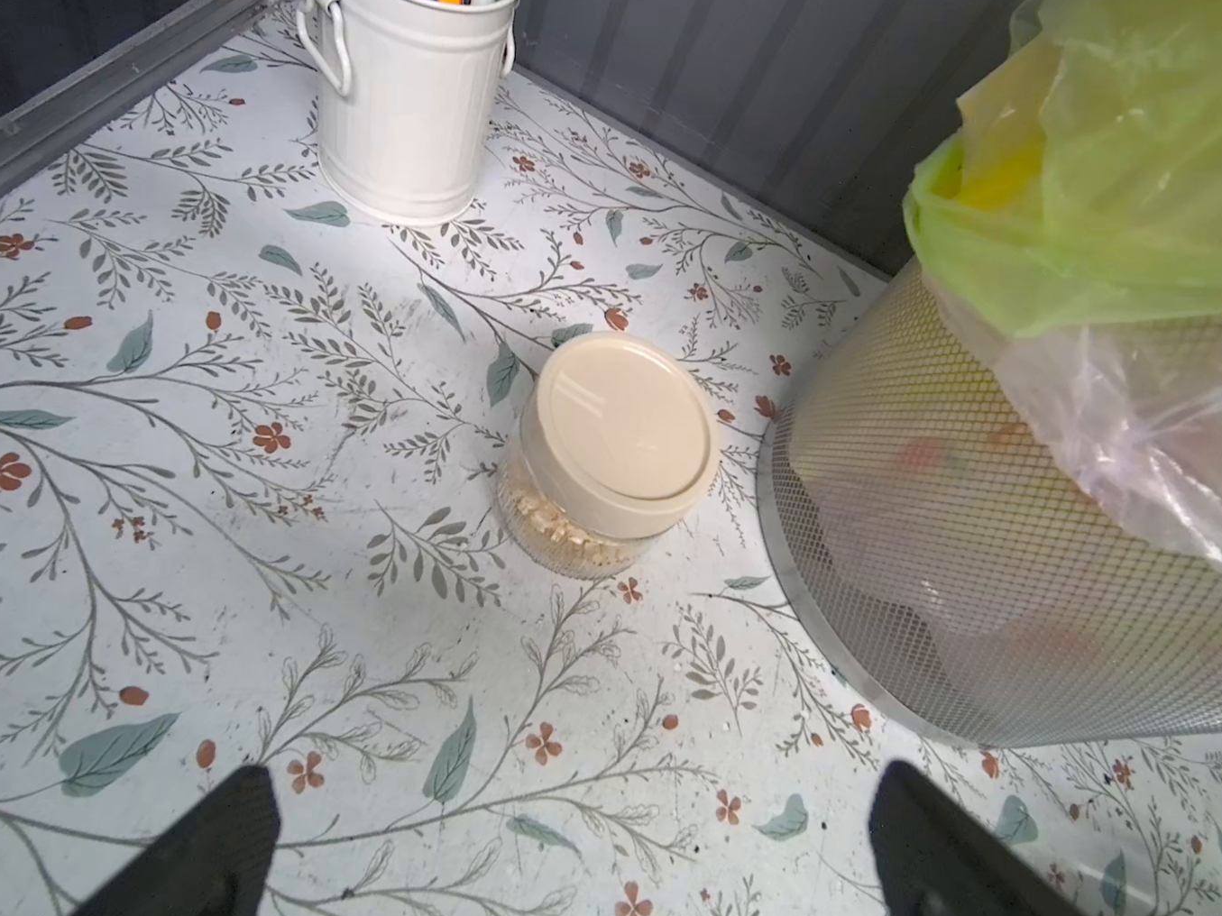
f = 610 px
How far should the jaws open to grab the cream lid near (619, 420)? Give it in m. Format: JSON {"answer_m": 0.076}
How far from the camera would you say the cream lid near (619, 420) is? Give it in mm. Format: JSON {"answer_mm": 235}
